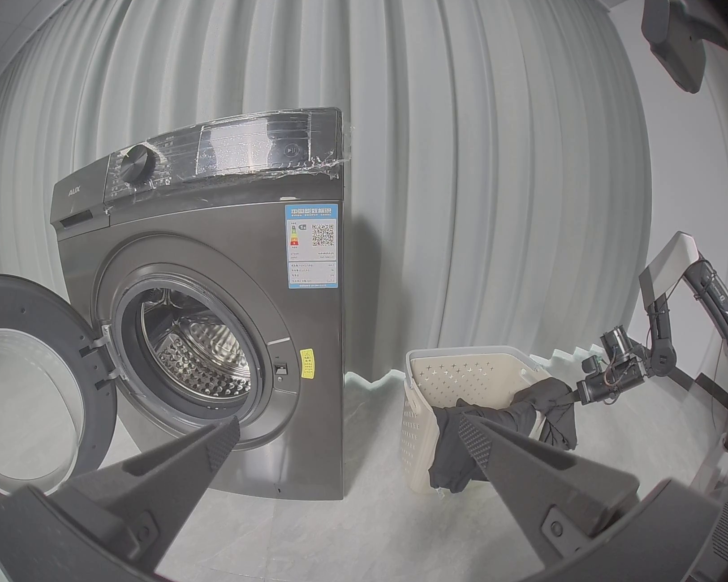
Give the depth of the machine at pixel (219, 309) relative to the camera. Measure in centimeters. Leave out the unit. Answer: 30.8
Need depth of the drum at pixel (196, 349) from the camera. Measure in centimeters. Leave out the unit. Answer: 57.6
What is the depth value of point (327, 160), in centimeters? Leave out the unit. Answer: 25.6
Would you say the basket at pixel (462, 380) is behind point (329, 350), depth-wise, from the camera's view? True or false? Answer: true
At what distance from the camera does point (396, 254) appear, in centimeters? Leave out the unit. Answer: 89.8
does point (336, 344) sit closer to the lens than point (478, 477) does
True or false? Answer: true
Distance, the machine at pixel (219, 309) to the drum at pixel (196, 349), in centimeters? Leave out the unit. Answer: 41.6
